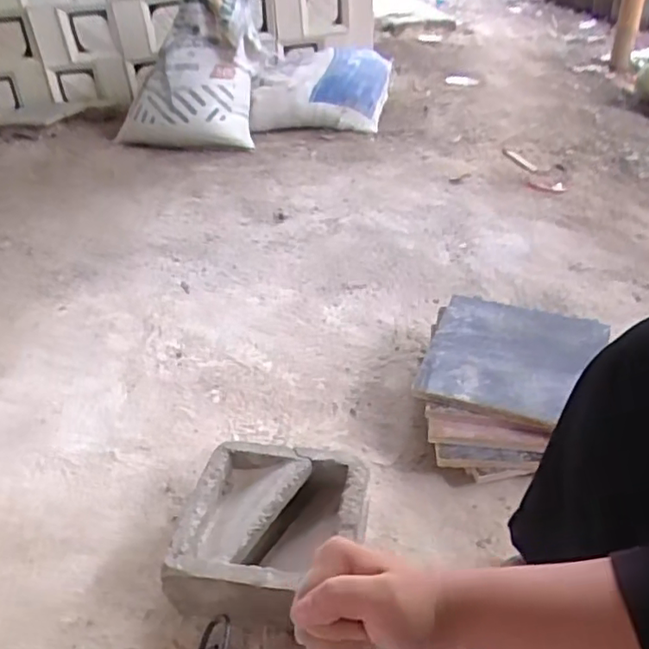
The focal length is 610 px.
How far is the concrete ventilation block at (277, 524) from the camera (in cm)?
73.3
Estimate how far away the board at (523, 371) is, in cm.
91.3
